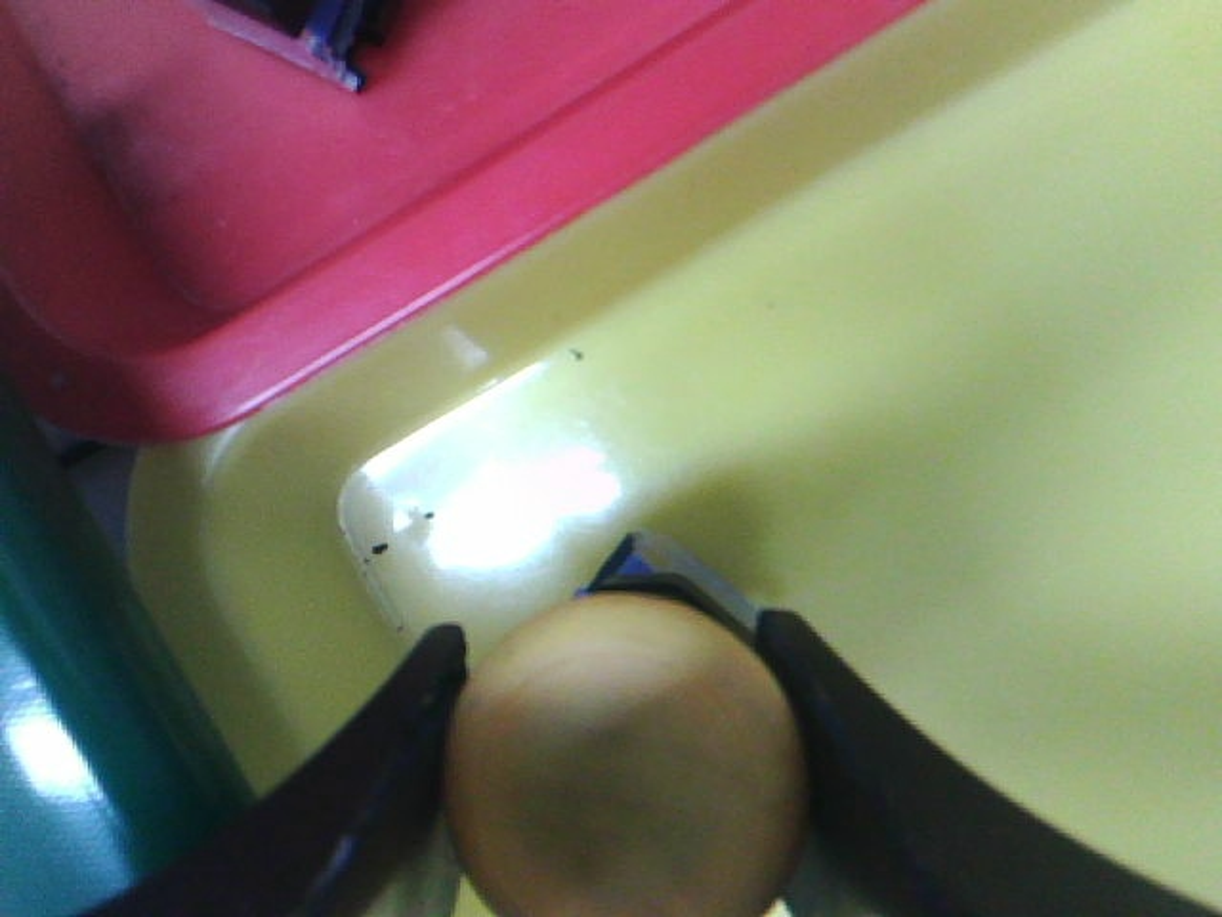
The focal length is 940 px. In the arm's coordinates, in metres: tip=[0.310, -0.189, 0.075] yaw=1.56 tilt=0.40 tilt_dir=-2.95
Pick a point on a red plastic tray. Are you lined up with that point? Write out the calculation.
Red plastic tray: at (222, 218)
Where the gripper would land: (629, 694)
Offset right in the picture ~ -0.079 m
Offset up in the picture ~ 0.077 m
Picture right, in the arm's axes = (cos(yaw), sin(yaw)) = (cos(1.56), sin(1.56)) = (0.011, 1.000)
Picture up, in the arm's axes = (-sin(yaw), cos(yaw)) = (-1.000, 0.011)
Move = offset right * picture right + offset up * picture up = -0.079 * (0.011, 1.000) + 0.077 * (-1.000, 0.011) = (-0.078, -0.078) m
New position = tip + move = (0.310, -0.189) + (-0.078, -0.078) = (0.232, -0.267) m
Length of the move = sqrt((-0.078)**2 + (-0.078)**2) = 0.110 m
Lined up (within 0.02 m)? 0.110 >= 0.02, so no
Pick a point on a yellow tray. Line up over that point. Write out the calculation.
Yellow tray: at (888, 352)
Where the gripper would land: (629, 694)
Offset right in the picture ~ 0.044 m
Offset up in the picture ~ 0.048 m
Picture right, in the arm's axes = (cos(yaw), sin(yaw)) = (cos(1.56), sin(1.56)) = (0.011, 1.000)
Picture up, in the arm's axes = (-sin(yaw), cos(yaw)) = (-1.000, 0.011)
Move = offset right * picture right + offset up * picture up = 0.044 * (0.011, 1.000) + 0.048 * (-1.000, 0.011) = (-0.048, 0.045) m
New position = tip + move = (0.310, -0.189) + (-0.048, 0.045) = (0.262, -0.144) m
Length of the move = sqrt((-0.048)**2 + 0.045**2) = 0.066 m
Already lined up (within 0.02 m)? 0.066 >= 0.02, so no
